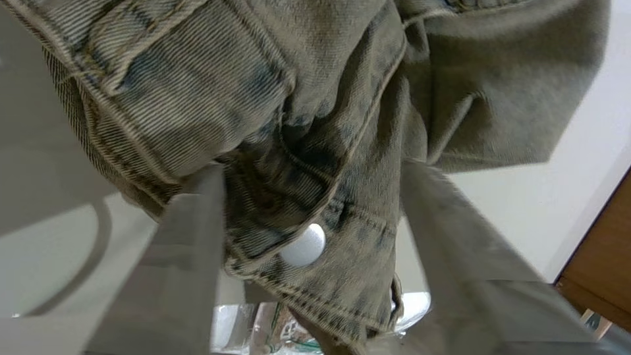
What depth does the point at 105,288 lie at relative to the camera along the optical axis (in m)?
0.43

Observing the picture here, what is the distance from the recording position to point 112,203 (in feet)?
1.30

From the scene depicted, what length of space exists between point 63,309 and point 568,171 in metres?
0.55

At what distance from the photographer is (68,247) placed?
38.4cm

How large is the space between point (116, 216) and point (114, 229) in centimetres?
1.5

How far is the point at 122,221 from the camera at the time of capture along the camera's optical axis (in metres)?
0.41

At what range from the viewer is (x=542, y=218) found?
484 mm

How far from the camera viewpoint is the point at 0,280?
35.4 centimetres

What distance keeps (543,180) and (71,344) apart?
0.52m

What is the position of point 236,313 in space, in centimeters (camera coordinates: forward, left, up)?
(49.1, 9.2, -16.1)

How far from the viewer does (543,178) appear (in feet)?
1.47

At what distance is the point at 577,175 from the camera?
0.50 meters

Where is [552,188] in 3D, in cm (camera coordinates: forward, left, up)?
(47.4, -25.0, -1.3)

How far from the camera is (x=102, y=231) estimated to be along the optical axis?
402mm

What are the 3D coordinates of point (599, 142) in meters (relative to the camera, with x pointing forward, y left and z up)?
(0.499, -0.311, 0.037)
